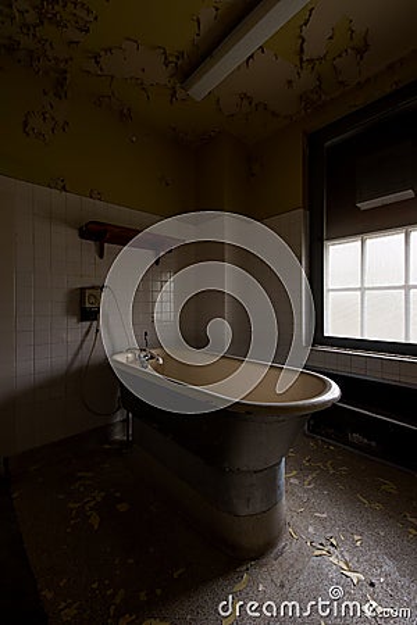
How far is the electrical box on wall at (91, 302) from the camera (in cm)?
216.6
